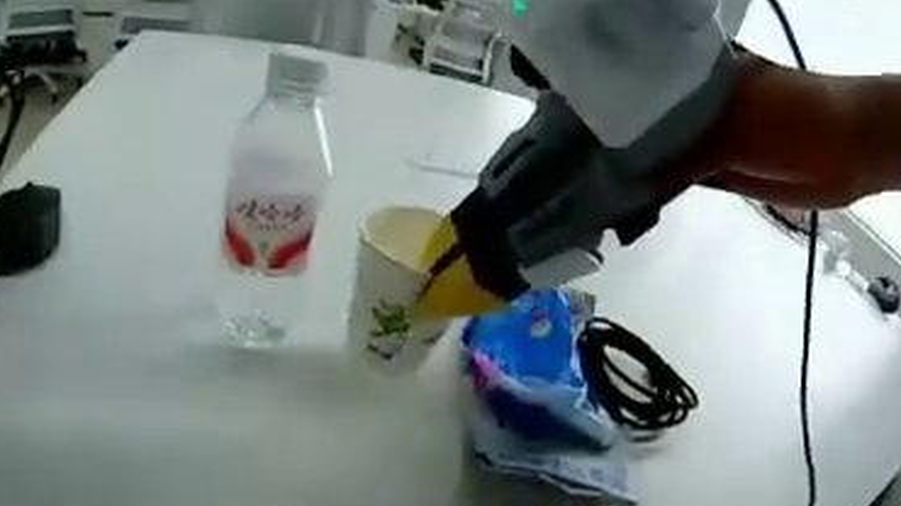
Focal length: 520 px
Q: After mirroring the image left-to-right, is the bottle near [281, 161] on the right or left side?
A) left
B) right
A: B
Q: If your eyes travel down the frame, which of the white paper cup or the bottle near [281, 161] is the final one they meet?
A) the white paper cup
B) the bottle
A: A
